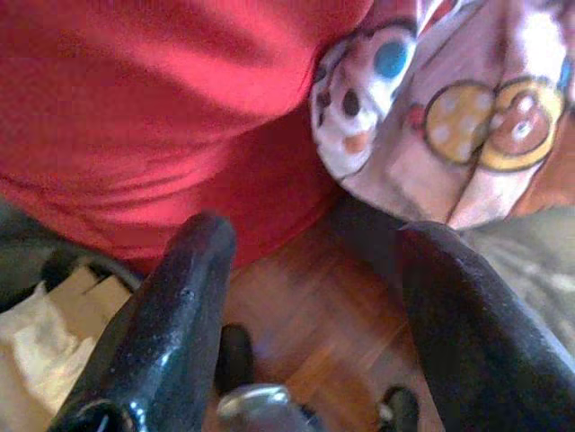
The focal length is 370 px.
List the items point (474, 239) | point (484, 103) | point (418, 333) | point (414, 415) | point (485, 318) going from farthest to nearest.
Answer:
point (414, 415) > point (474, 239) > point (484, 103) > point (418, 333) > point (485, 318)

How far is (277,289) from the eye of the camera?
2.231 feet

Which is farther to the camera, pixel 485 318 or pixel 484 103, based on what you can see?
pixel 484 103

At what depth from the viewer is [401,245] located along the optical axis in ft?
0.324

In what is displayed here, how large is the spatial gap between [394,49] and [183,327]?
28.3 cm

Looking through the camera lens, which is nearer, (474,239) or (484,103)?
(484,103)

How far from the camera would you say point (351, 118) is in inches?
11.90

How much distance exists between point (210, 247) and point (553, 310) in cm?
46.1

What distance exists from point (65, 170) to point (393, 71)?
253mm

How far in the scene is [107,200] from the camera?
29.8cm

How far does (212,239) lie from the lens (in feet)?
0.279

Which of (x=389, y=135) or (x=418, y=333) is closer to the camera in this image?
(x=418, y=333)

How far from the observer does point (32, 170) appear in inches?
9.38

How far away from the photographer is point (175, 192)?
1.117ft

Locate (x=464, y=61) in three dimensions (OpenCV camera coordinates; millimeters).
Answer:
(153, -132, 302)

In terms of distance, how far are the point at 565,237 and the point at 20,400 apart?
0.635 metres

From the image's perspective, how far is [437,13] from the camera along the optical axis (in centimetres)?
28.6

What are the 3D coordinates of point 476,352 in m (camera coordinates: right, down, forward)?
(0.034, 0.024, 0.063)

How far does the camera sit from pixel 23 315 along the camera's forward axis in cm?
46.0

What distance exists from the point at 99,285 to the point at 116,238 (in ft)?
0.391

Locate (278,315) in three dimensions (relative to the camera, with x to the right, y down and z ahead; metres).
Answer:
(-0.010, 0.181, 0.668)

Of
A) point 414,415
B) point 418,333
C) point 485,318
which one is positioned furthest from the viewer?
point 414,415

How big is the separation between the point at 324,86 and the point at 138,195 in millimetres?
185
